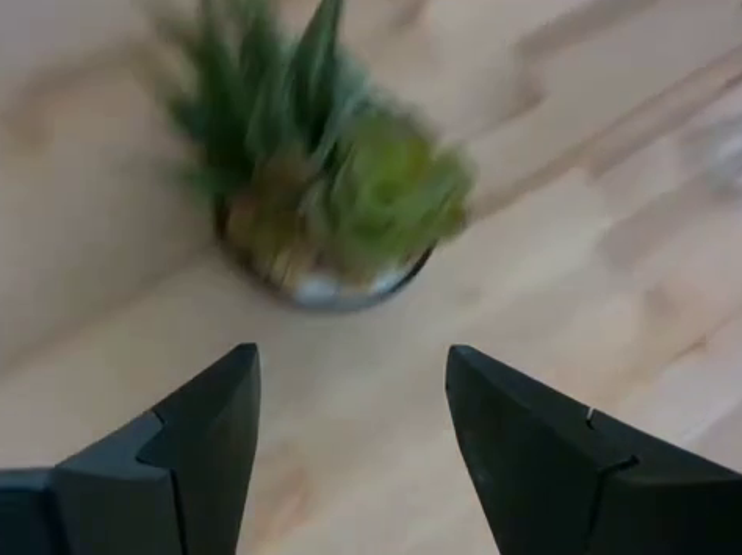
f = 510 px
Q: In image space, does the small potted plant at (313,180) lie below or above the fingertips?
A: Above.
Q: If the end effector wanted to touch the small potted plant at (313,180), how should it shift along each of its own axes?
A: Left by 0.9 cm, up by 2.5 cm, forward by 9.5 cm.
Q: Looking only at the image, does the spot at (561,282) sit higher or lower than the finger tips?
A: Higher.
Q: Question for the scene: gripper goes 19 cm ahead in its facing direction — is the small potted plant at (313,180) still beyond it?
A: No.
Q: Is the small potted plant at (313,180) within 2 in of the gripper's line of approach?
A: Yes.
